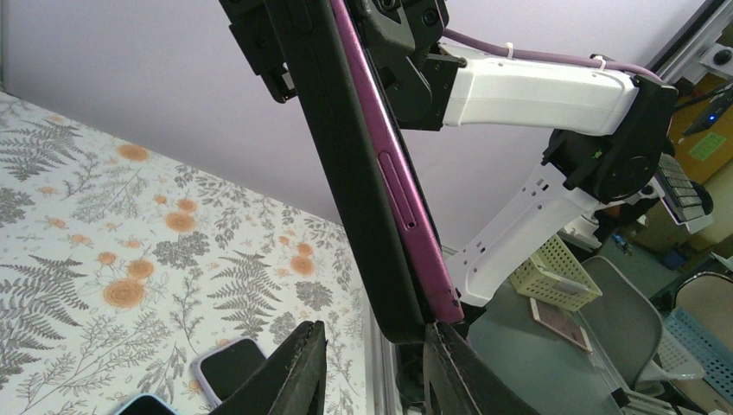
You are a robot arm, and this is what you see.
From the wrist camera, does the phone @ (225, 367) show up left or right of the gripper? left
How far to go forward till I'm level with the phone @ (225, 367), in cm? 22.4
